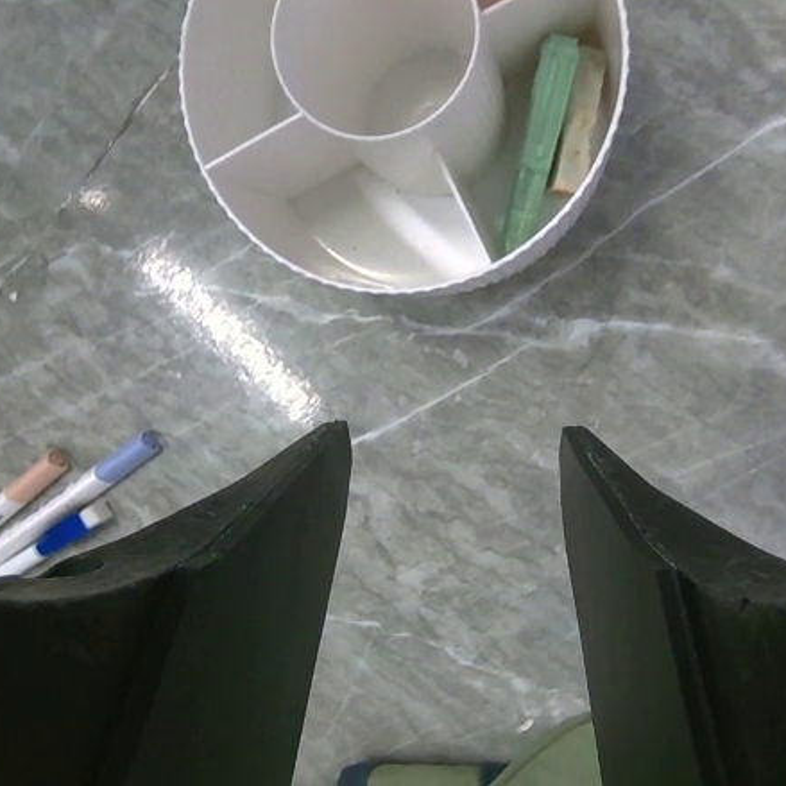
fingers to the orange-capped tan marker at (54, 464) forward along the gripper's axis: 9.6 cm
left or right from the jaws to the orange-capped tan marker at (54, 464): Left
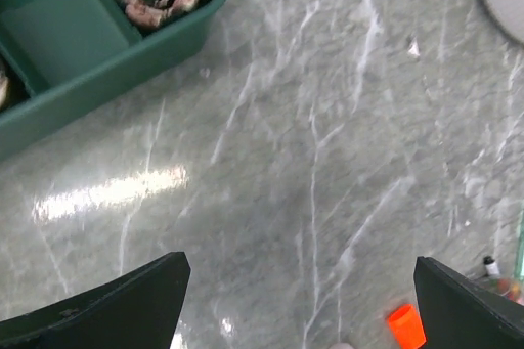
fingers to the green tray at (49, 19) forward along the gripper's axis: 18.1 cm
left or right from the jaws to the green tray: Left
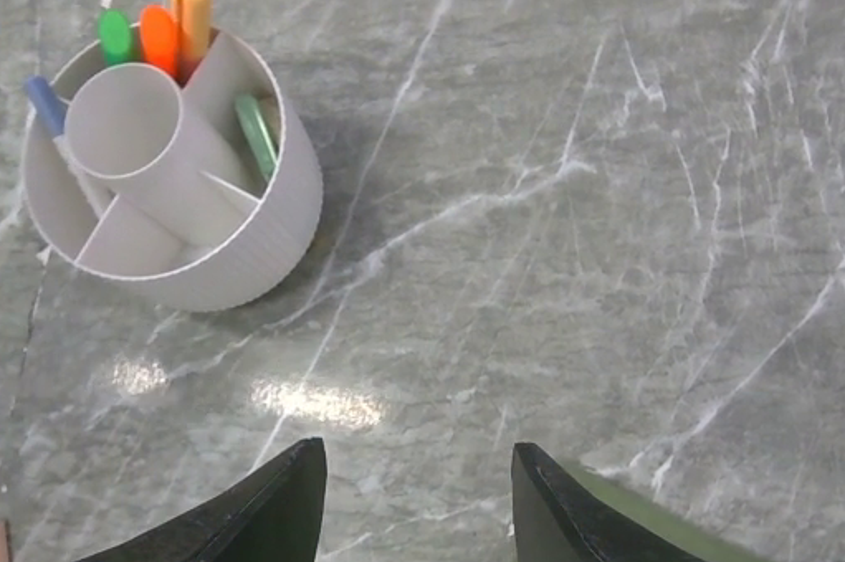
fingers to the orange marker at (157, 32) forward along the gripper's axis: 25.3 cm
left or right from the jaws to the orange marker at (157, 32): Left
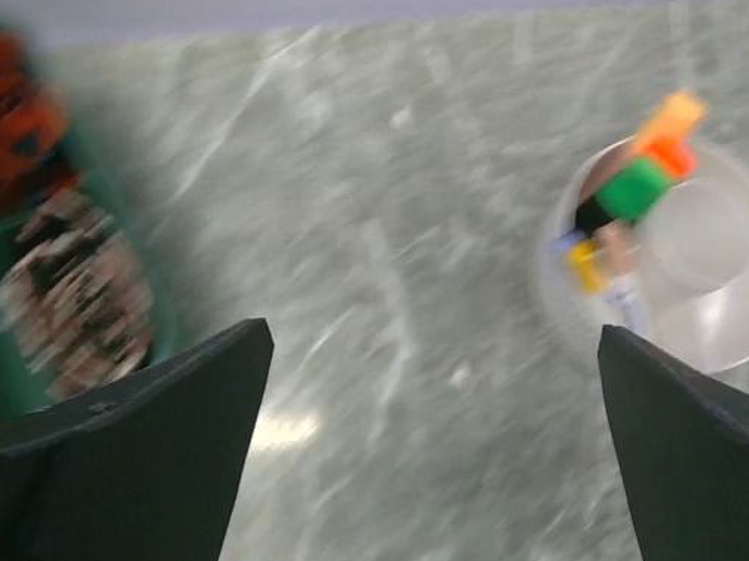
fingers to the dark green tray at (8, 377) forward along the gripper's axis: 5.9 cm
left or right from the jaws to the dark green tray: Left
